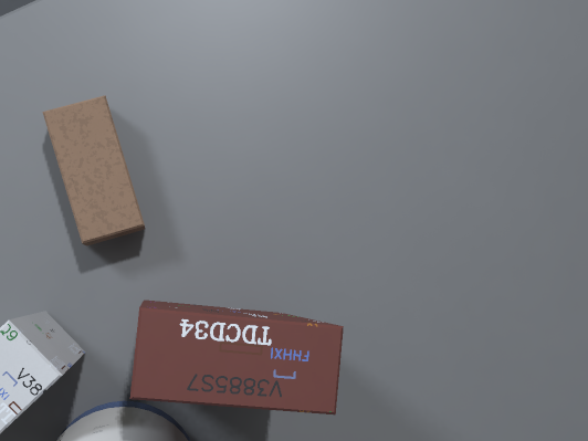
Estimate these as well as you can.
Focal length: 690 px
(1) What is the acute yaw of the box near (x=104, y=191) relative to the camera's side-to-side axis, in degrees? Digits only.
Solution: 73
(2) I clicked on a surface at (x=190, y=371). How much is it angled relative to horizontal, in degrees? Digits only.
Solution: 0
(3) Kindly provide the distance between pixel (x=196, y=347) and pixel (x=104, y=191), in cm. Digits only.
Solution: 10.5
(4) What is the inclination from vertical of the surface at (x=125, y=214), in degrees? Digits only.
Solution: 90
